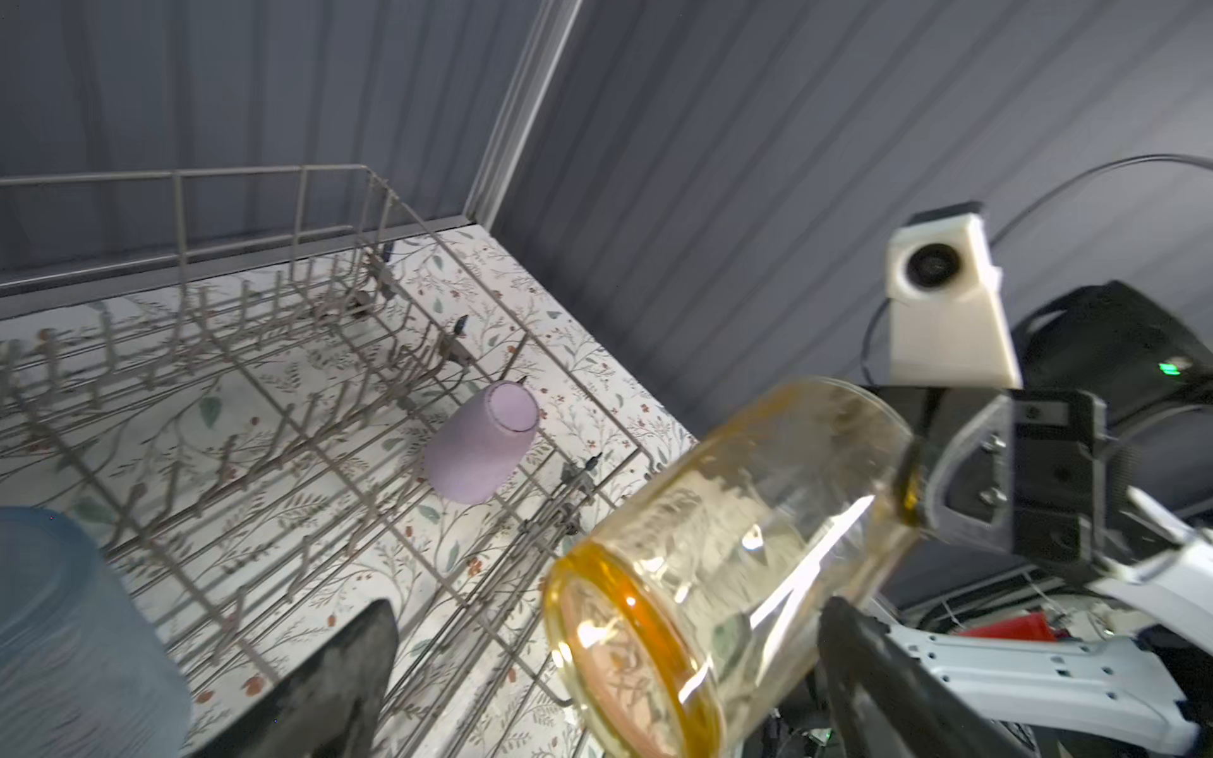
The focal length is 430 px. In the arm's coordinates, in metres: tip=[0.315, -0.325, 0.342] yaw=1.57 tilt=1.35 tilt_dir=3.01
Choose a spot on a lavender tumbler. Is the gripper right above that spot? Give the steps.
Lavender tumbler: at (477, 448)
Spot straight below the gripper: below the image
Gap right in the image ≈ -0.008 m
Gap up in the image ≈ 0.186 m
Image right, in the arm's axes = (cos(yaw), sin(yaw)) = (cos(1.57), sin(1.57)) = (0.001, 1.000)
Image up, in the arm's axes = (-sin(yaw), cos(yaw)) = (-1.000, 0.001)
Move = gap right · image right + gap up · image up = -0.008 · (0.001, 1.000) + 0.186 · (-1.000, 0.001) = (-0.186, -0.008) m
Target = tip + move = (0.315, -0.325) + (-0.186, -0.008) = (0.129, -0.333) m
Distance to move = √((-0.186)² + (-0.008)²) = 0.186 m
Lined up (within 0.02 m)? 0.186 ≥ 0.02, so no
